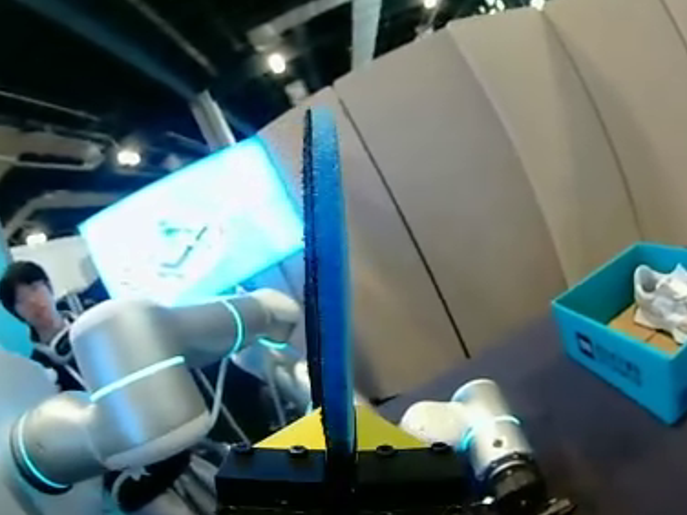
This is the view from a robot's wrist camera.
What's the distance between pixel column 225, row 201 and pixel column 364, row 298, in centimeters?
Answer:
90 cm
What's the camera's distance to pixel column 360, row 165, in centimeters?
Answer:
194 cm
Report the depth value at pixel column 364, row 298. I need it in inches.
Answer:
83 in
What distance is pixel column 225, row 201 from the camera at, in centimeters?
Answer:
182 cm
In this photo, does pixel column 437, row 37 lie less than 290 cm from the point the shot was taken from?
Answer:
Yes
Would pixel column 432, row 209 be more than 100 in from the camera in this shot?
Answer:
No
